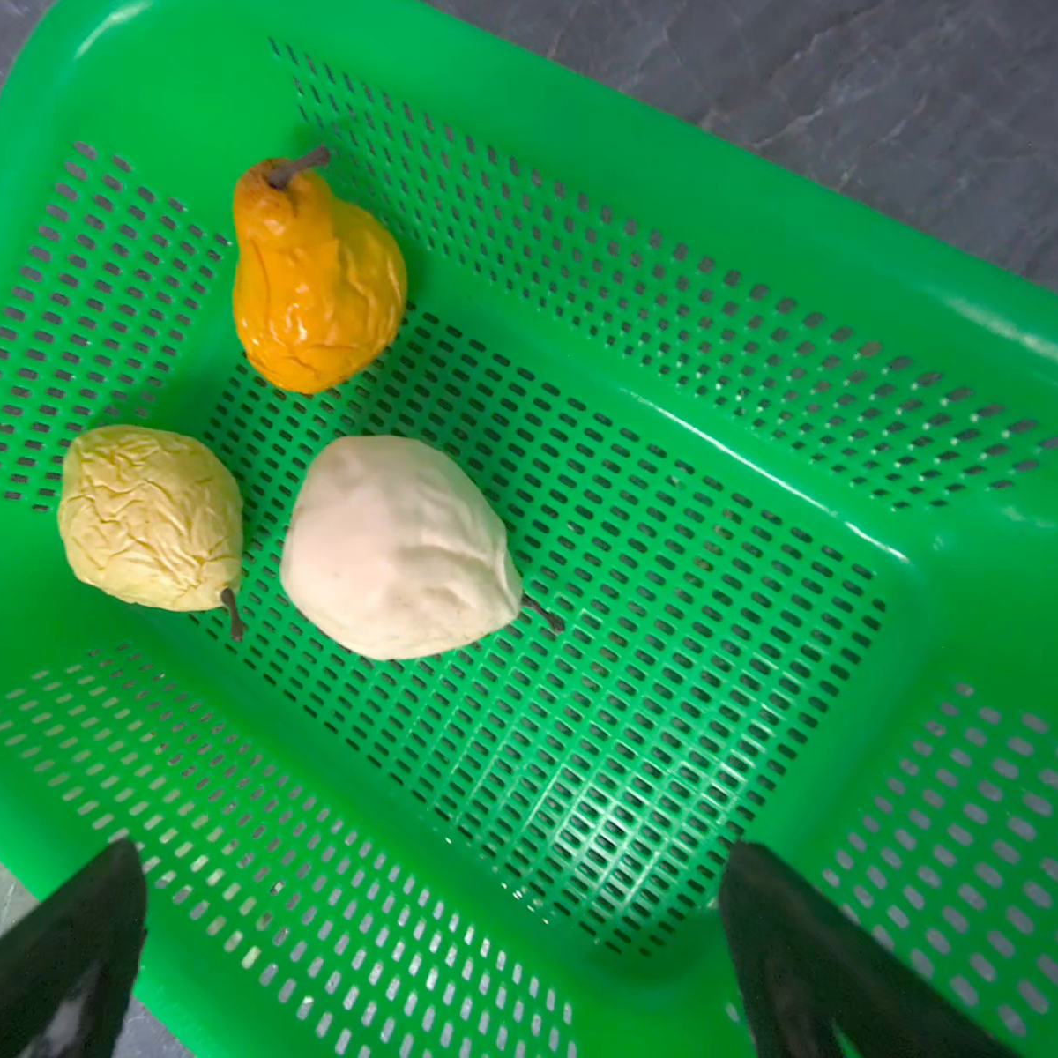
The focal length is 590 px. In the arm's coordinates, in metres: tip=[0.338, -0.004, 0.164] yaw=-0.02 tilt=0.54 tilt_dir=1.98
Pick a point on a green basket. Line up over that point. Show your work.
Green basket: pixel (1002, 366)
Going straight down, the gripper lands at: (538, 677)
Gap right in the picture: about 0.108 m
Gap up in the picture: about 0.085 m
Picture right, in the arm's axes = (cos(yaw), sin(yaw)) = (cos(-0.02), sin(-0.02)) = (1.000, -0.020)
Picture up, in the arm's axes = (-sin(yaw), cos(yaw)) = (0.020, 1.000)
Move = gap right * picture right + gap up * picture up = 0.108 * (1.000, -0.020) + 0.085 * (0.020, 1.000) = (0.110, 0.083) m
Target = tip + move = (0.338, -0.004) + (0.110, 0.083) = (0.448, 0.079) m
Distance to move = sqrt(0.110^2 + 0.083^2) = 0.138 m
Lined up to begin with (within 0.02 m)? 0.138 >= 0.02, so no
